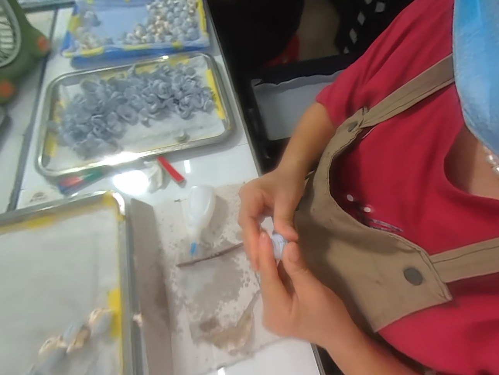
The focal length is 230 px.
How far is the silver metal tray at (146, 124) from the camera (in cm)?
44.5
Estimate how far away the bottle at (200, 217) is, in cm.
35.0
